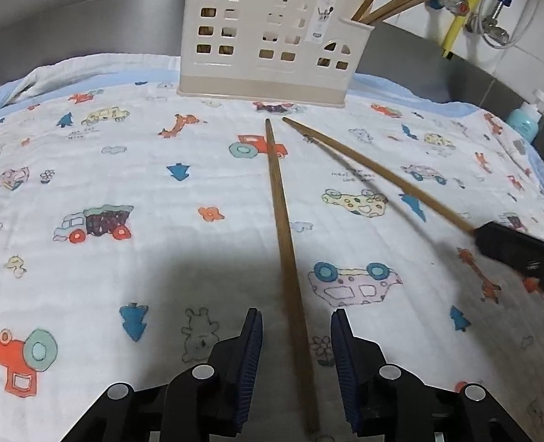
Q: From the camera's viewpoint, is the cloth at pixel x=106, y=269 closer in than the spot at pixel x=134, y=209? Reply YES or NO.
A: YES.
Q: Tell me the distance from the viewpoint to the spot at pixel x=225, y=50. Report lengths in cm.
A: 24.8
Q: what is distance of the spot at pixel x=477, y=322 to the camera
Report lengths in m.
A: 0.144
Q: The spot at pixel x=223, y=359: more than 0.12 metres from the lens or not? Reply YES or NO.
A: NO.
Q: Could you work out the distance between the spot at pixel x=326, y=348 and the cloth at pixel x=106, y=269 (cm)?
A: 11.8
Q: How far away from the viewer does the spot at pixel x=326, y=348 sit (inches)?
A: 4.9
